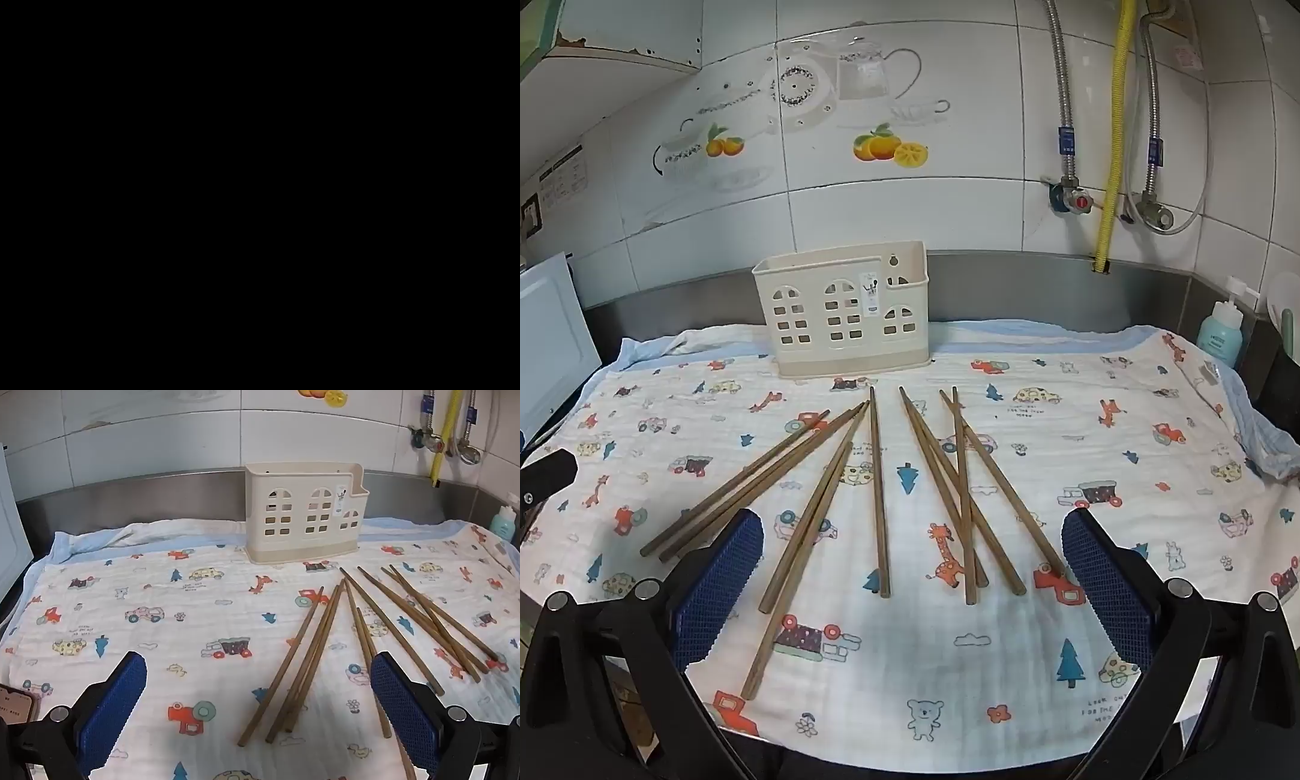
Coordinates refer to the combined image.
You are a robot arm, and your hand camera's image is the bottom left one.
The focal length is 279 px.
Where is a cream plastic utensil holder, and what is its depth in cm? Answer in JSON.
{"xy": [307, 512], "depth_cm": 39.0}
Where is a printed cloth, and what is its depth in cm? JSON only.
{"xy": [147, 645], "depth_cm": 28.8}
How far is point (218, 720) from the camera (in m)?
0.224
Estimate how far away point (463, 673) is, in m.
0.251
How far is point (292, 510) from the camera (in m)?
0.382
